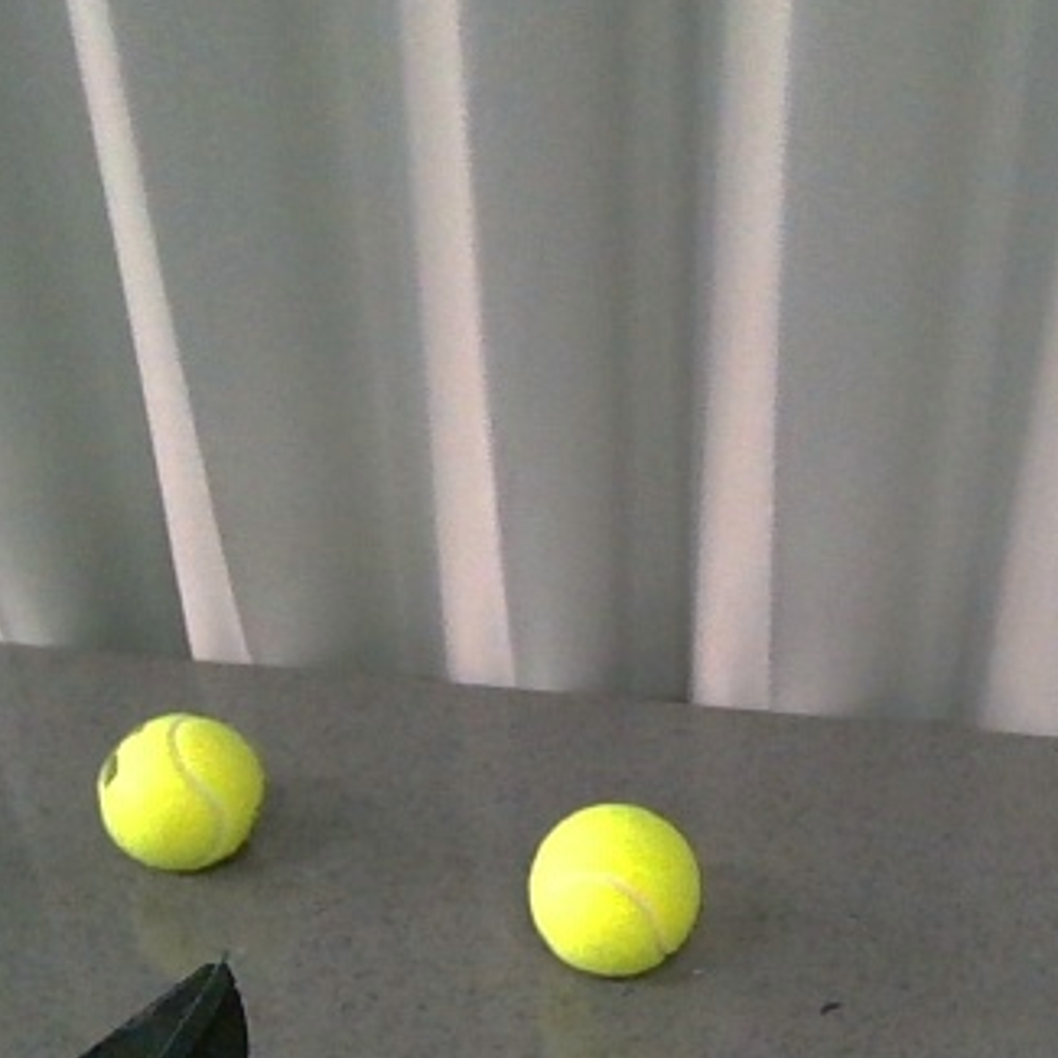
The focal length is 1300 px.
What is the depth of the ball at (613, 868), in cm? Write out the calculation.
True size ≈ 6.6 cm
Endpoints: (613, 805), (613, 974)
Size in the image = 974 - 805 = 169 px
Distance from the camera = focal length · true size / size in the image = 1300 · 6.6 / 169 = 50.8 cm
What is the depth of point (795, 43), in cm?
52.8
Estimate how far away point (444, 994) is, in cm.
51.0
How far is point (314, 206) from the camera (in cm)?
63.0
